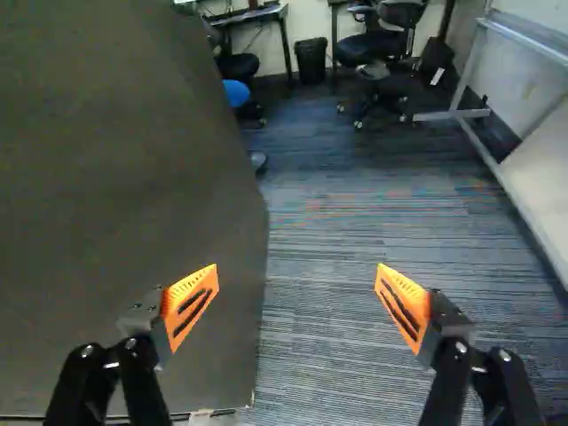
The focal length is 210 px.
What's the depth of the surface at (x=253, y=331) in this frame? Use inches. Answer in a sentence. The surface at (x=253, y=331) lies at roughly 32.8 in from the camera.
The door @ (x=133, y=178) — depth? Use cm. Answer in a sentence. The distance from the camera to the door @ (x=133, y=178) is 32.0 cm.
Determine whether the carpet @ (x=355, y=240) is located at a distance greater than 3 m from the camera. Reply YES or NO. NO
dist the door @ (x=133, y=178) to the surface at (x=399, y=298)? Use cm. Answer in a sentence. The 3D distance between the door @ (x=133, y=178) and the surface at (x=399, y=298) comes to 37.9 cm.
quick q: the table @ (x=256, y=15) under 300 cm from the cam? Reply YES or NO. YES
